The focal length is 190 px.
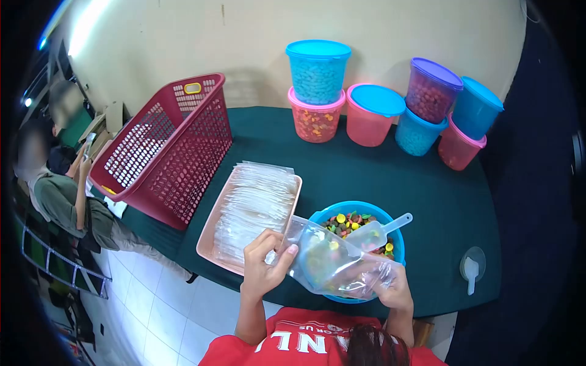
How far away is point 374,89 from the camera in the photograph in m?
0.607

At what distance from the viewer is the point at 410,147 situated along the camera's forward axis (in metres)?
0.642

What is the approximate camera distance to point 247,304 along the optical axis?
238 mm

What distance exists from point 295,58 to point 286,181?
378 millimetres

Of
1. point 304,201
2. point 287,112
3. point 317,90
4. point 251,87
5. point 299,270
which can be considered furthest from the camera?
point 287,112

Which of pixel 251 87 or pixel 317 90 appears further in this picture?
pixel 251 87

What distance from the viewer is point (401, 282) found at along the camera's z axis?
20.8 centimetres

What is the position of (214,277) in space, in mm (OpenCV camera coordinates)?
(-232, 281, 433)

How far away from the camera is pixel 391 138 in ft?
2.379

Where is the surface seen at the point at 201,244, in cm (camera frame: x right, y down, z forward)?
(-26.6, 18.8, 44.7)

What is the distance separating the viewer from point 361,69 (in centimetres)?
60.2

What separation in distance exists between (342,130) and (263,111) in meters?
0.442

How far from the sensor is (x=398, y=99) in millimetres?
566

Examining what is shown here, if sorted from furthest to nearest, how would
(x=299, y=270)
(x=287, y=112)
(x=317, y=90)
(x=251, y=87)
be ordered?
(x=287, y=112) → (x=251, y=87) → (x=317, y=90) → (x=299, y=270)

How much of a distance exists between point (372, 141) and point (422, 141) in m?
0.210

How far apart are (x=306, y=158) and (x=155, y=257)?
1.060 meters

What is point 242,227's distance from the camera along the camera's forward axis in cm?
50.5

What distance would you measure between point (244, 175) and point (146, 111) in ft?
1.887

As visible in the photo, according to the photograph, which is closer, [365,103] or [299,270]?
[299,270]

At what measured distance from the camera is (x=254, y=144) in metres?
0.749

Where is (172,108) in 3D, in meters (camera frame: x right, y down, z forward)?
(-0.583, -0.320, 0.683)

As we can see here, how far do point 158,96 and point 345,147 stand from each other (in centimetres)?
87.5
